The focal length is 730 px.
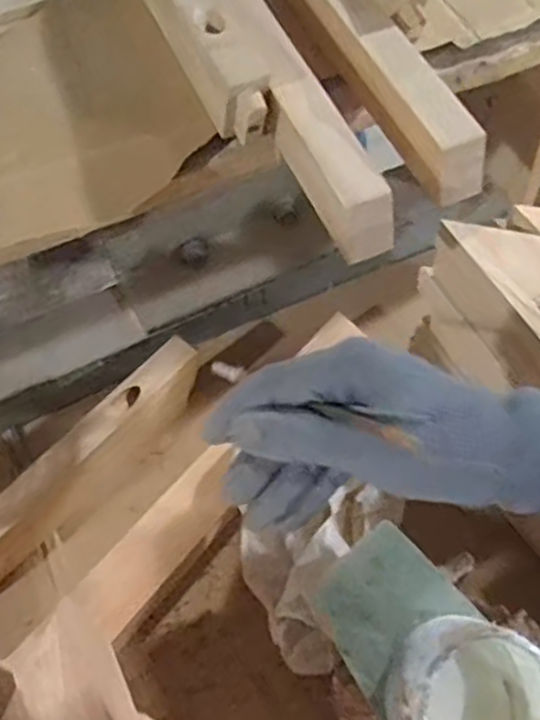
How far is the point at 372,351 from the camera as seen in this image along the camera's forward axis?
0.989 feet

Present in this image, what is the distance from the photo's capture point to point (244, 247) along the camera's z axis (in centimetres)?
71.3

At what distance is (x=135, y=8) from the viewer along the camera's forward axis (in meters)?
0.591

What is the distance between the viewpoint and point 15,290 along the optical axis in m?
1.677

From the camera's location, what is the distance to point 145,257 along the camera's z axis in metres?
0.710

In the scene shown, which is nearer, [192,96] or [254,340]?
[192,96]

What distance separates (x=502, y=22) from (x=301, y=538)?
1.398 ft

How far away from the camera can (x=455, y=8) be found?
0.558 m

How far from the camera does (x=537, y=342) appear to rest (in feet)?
1.456

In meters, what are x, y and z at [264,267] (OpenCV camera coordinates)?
(-0.005, -0.090, 0.711)

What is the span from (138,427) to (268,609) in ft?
0.616

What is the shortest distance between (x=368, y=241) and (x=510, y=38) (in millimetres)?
254

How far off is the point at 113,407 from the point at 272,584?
200 mm

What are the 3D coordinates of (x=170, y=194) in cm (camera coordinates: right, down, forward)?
(-6.8, -11.3, 49.6)

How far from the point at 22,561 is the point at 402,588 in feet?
1.141

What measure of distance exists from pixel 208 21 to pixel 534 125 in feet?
1.124

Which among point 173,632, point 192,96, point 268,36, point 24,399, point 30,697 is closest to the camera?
point 30,697

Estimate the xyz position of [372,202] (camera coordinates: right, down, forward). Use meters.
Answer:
(0.057, -0.087, 0.399)

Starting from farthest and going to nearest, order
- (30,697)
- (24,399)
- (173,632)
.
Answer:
(24,399)
(173,632)
(30,697)

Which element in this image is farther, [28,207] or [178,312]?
[178,312]

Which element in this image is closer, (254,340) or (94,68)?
(94,68)

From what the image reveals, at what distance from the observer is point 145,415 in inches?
25.28

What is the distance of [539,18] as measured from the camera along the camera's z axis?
1.789 ft
